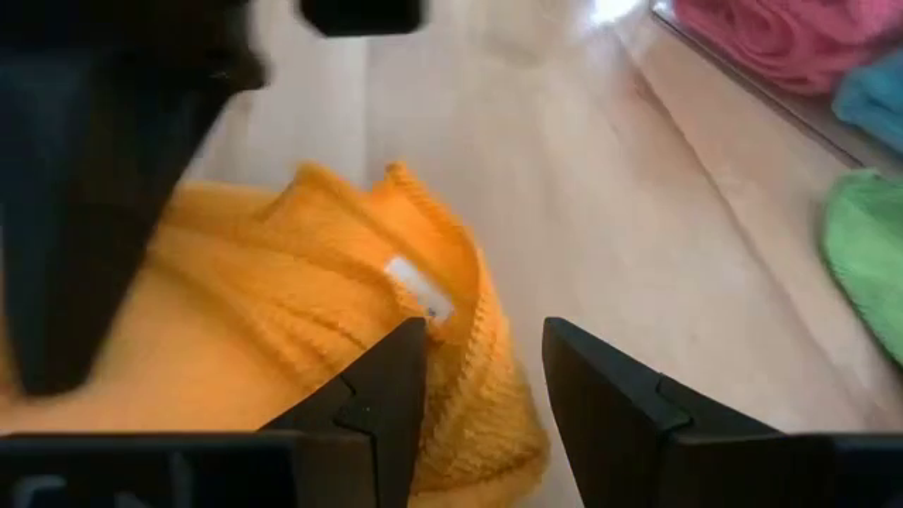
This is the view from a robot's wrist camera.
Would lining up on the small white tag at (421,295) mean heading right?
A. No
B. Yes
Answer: A
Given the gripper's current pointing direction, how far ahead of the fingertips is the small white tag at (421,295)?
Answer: 1.3 cm.
